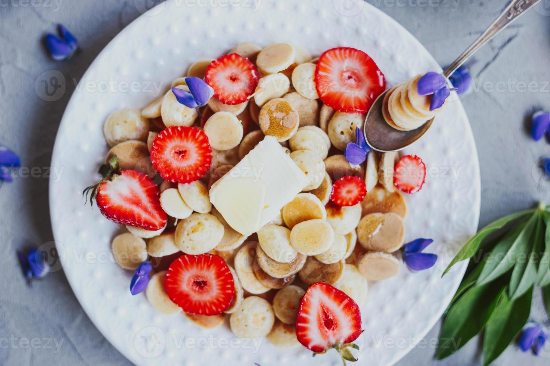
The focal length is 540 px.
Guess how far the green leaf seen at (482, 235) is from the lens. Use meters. 0.321 meters
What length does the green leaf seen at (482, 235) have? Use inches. 2.6 inches
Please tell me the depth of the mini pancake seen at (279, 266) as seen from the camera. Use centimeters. 31.4 centimeters
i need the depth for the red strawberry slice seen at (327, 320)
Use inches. 11.9 inches
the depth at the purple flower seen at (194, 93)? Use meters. 0.296 meters
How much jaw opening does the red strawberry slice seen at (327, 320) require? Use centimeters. 3.9 centimeters
